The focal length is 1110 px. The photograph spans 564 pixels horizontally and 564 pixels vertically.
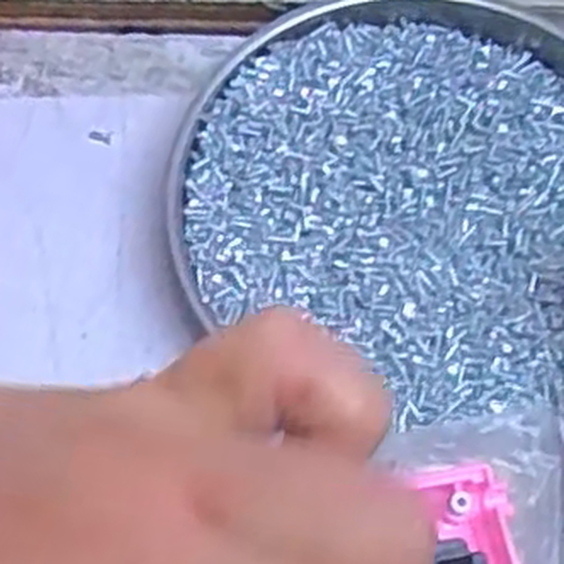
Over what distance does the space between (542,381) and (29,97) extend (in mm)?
172

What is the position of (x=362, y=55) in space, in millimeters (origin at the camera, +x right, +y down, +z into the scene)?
(23, -65, 318)

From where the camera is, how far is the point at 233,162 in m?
0.300

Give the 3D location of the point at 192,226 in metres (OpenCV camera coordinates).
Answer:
(-0.024, -0.015, 0.295)

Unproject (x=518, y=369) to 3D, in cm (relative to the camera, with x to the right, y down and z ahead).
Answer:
(5.9, 2.2, 27.6)

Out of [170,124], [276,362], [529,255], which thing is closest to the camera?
[276,362]

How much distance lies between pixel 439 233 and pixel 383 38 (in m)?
0.064

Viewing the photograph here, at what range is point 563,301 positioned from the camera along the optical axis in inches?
11.24

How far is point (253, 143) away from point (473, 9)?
3.19 inches

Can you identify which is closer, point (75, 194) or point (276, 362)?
point (276, 362)

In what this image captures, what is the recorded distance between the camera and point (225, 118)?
0.996 feet

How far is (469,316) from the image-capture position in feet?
0.943

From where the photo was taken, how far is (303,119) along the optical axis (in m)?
0.305

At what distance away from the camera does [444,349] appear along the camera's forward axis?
0.933 feet

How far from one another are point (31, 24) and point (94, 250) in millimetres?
77

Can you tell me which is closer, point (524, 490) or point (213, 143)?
point (524, 490)

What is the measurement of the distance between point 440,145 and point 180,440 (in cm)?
16.7

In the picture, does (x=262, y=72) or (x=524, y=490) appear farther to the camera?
(x=262, y=72)

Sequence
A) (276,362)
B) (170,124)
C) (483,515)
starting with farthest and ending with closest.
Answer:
(170,124) → (483,515) → (276,362)

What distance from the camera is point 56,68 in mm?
337

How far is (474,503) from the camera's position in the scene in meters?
0.240

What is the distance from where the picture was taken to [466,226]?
0.982 ft
